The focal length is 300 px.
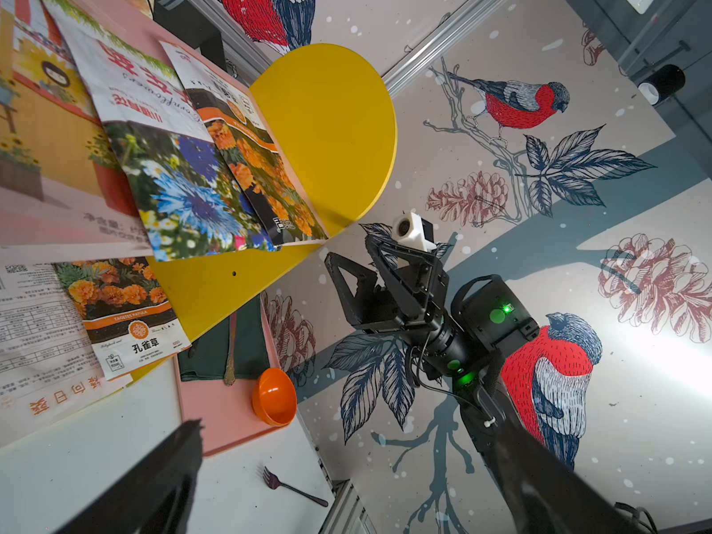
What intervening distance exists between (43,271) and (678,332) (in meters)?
0.960

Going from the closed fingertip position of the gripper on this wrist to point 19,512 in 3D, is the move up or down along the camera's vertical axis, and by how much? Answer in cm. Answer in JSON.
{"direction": "down", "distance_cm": 20.0}

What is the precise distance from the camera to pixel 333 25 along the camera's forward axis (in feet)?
1.727

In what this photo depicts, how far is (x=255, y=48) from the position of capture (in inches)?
17.38

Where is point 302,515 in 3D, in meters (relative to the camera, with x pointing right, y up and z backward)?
(-0.109, -0.477, -0.622)

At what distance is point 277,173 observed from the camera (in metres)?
0.291

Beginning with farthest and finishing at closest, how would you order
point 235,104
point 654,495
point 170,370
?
1. point 654,495
2. point 170,370
3. point 235,104

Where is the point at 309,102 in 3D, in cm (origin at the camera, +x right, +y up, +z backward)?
(-5.3, 17.5, -33.6)

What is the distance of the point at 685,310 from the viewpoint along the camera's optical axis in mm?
554

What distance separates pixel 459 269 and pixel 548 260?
6.81 inches

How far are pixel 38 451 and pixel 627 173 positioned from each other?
3.245 feet

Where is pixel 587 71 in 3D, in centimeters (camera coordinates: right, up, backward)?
(44.9, 35.6, -58.5)

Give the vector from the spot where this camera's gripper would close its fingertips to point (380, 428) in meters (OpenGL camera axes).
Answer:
(0.063, -0.333, -0.669)

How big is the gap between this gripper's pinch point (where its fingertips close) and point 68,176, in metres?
0.140

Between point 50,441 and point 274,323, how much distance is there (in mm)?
515

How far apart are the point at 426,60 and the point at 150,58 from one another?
2.110 ft

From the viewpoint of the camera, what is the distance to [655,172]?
0.558 meters

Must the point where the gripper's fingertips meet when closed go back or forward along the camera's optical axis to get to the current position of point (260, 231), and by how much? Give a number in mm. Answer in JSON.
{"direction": "forward", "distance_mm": 111}

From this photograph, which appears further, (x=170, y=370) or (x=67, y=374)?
(x=170, y=370)

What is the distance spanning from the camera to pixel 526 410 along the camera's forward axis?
65.3 cm

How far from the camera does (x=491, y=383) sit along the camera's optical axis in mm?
325

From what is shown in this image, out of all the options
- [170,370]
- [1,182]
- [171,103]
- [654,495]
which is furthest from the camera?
[654,495]

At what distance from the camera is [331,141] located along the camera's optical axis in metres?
0.332

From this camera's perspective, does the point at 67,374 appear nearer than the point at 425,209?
Yes

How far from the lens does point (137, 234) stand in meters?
0.131

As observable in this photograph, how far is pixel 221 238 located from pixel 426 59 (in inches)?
27.80

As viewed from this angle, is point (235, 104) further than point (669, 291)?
No
